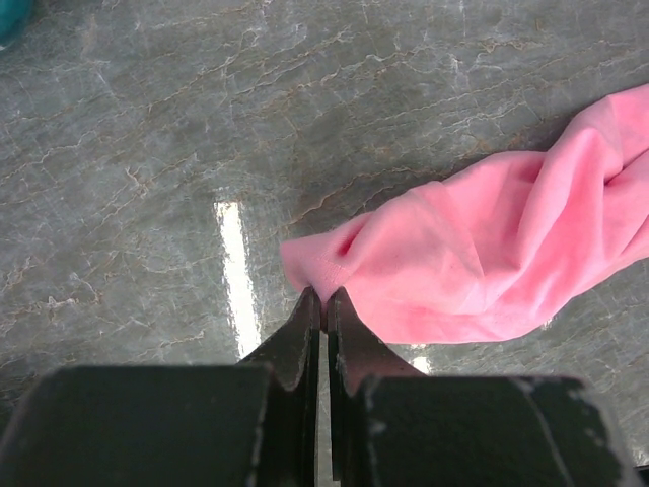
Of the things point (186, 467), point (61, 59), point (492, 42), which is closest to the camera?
point (186, 467)

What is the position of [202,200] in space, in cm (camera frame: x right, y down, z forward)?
(-9.3, -3.3, 29.0)

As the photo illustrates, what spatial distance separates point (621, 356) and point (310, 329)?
14.58 inches

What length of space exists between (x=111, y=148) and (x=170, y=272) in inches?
3.81

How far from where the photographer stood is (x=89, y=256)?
0.943 ft

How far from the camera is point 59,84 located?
26.7cm

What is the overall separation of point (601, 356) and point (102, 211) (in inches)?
16.79

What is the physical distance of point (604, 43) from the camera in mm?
302

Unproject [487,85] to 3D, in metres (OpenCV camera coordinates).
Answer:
(0.119, -0.120, 0.298)

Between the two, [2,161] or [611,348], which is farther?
[611,348]

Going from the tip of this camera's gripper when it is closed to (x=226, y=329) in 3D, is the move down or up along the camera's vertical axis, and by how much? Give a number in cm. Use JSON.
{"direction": "down", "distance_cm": 4.7}

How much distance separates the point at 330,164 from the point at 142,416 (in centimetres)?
27.4

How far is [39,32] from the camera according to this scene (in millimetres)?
261

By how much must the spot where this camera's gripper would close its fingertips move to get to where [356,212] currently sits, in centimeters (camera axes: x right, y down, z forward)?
(2.2, -4.3, 15.4)

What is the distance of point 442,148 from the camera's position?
301 mm

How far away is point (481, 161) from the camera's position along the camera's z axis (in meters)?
0.289

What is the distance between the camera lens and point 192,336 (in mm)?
305

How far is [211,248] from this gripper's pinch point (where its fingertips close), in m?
0.171

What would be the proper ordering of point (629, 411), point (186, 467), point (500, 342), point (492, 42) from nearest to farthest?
1. point (186, 467)
2. point (492, 42)
3. point (500, 342)
4. point (629, 411)

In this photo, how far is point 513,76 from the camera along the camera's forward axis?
29.9 cm

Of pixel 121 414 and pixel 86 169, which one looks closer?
pixel 121 414

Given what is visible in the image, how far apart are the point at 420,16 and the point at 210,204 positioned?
0.670 feet

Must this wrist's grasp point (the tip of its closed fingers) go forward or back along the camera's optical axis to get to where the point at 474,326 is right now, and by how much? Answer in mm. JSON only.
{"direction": "forward", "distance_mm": 126}

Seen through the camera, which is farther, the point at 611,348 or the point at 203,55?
the point at 611,348

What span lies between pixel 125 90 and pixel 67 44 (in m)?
0.046

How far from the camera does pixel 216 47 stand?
0.274m

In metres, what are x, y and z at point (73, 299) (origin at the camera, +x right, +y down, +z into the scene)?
(-0.190, 0.041, 0.291)
